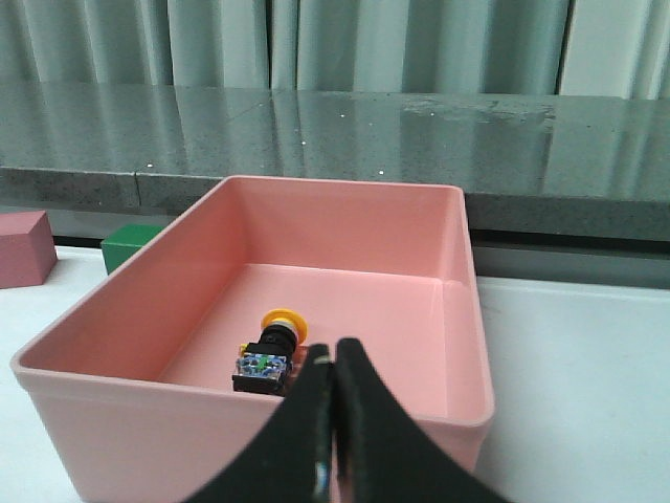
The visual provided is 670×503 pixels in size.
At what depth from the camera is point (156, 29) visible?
1.151 metres

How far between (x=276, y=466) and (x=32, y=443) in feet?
1.153

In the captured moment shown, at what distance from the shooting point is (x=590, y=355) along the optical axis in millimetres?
429

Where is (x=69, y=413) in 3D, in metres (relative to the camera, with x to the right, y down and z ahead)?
(-0.131, 0.087, 0.260)

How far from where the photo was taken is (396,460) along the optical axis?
0.227ft

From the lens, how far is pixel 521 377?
0.403 metres

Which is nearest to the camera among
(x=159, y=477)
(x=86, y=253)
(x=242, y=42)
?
(x=159, y=477)

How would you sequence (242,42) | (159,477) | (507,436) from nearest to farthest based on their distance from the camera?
(159,477) → (507,436) → (242,42)

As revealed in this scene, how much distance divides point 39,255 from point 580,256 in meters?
0.553

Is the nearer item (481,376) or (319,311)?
(481,376)

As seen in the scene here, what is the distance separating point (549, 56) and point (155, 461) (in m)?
1.051

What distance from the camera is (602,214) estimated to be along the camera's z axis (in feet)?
1.651

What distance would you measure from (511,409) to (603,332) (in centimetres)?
14.7

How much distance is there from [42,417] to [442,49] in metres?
1.051

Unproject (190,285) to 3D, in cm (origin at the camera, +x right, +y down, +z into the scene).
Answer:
(-12.1, 3.9, 44.2)

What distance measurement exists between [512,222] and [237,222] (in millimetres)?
282

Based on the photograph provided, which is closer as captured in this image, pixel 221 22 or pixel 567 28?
pixel 567 28

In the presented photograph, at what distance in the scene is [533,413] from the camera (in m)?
0.367

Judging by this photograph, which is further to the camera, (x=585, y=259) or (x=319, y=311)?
(x=585, y=259)

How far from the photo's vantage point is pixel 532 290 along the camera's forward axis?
525mm

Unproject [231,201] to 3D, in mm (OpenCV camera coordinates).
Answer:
(-103, -39, 531)

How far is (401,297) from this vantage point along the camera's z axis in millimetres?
502

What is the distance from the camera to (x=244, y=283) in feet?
1.727
